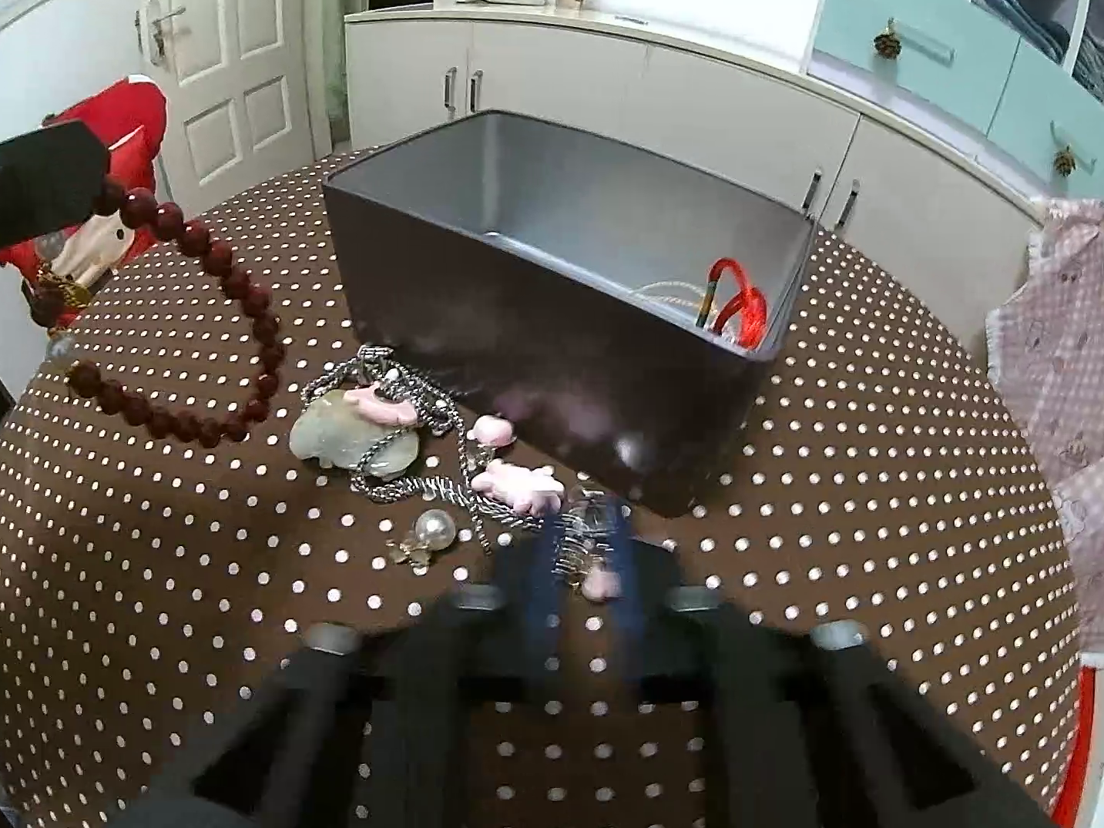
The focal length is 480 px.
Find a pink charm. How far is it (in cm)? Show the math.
Pixel: (528, 491)
Opposite edges: (471, 481), (563, 494)
Size in pixels = √((563 - 471)² + (494 - 481)²) = 93 px
Real size ≈ 2.6 cm
Depth = focal length × real size / size in pixels = 480 × 2.6 / 93 = 13.4 cm
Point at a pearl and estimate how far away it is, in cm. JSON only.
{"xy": [434, 528], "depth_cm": 11.9}
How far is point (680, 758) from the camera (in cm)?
9.1
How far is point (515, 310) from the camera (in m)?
0.115
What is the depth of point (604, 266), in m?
0.203
